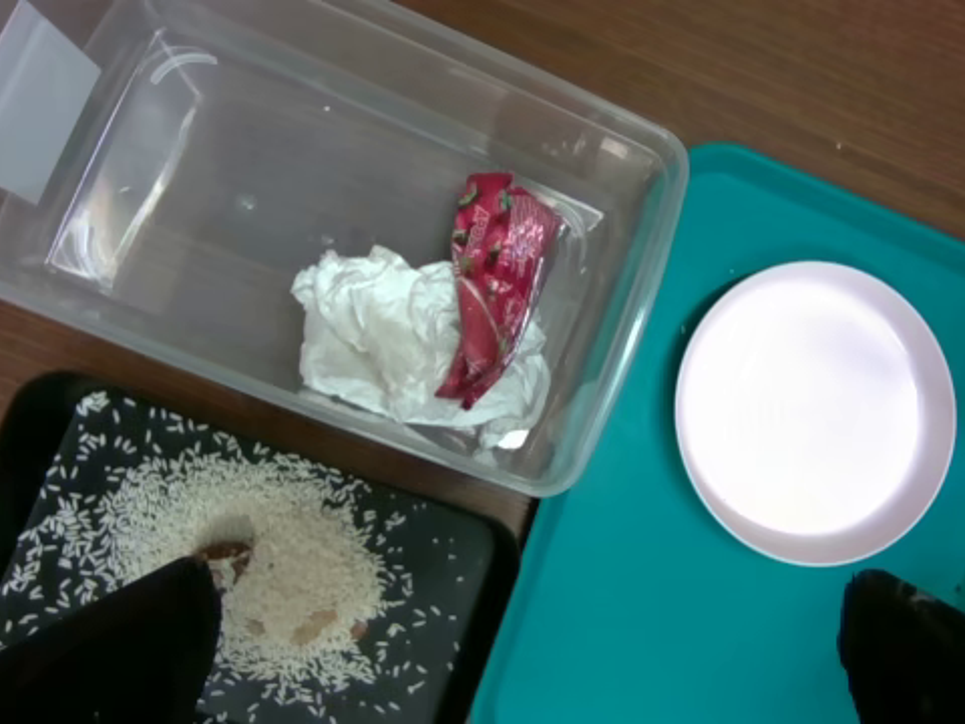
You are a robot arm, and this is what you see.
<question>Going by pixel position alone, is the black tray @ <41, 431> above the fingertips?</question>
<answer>Yes.</answer>
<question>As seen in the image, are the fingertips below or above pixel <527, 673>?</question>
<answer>In the image, the fingertips are above pixel <527, 673>.</answer>
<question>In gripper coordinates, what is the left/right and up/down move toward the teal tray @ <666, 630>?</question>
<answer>To center the teal tray @ <666, 630> on the tool axis, the gripper moves 0.082 m to the right and 0.248 m down.</answer>
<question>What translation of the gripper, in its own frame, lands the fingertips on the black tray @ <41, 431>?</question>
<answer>In the end effector's own frame, reaching the black tray @ <41, 431> takes a move of 0.267 m to the left, 0.116 m down and 0.228 m forward.</answer>
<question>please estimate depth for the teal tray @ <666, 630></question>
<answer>Depth: 0.397 m.</answer>
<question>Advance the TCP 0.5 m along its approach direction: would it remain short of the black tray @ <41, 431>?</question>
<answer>No.</answer>
